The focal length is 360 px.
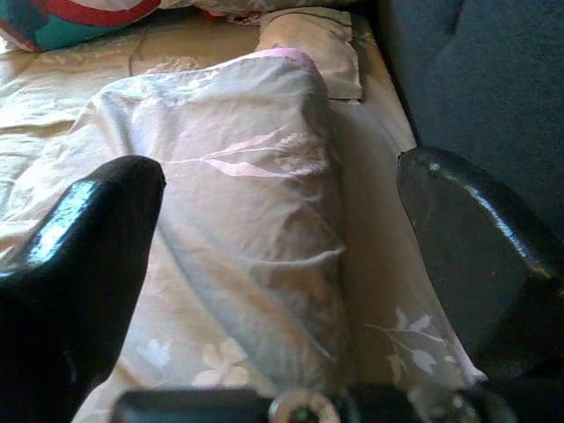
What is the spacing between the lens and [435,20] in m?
0.387

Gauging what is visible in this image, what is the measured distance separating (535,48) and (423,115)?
237 mm

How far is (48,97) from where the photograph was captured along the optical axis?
2.407 ft

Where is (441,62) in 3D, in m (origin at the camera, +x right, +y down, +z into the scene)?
(0.175, -0.156, 0.380)

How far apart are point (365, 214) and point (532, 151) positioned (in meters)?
0.224

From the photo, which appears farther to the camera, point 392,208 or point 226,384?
point 392,208

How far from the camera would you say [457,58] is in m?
0.339

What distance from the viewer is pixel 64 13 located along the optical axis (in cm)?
76.5

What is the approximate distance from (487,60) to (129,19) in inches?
30.97

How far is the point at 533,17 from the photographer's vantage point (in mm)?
222

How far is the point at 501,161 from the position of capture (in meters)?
0.269

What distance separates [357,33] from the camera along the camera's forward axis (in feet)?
2.341

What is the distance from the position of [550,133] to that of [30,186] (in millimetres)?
671

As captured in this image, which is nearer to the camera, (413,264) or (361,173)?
(413,264)

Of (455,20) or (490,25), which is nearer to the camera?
(490,25)

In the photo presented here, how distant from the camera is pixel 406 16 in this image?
1.611 feet

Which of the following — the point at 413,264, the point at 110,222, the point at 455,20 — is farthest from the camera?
the point at 413,264

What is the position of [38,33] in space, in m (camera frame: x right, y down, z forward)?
(-0.541, -0.386, 0.792)

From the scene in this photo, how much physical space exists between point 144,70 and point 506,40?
2.257ft

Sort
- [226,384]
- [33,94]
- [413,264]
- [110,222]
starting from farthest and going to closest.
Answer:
[33,94] → [413,264] → [226,384] → [110,222]

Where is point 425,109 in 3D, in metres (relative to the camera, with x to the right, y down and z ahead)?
(0.185, -0.123, 0.447)

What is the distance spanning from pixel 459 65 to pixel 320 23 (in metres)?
0.404

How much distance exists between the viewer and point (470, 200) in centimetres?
6.8
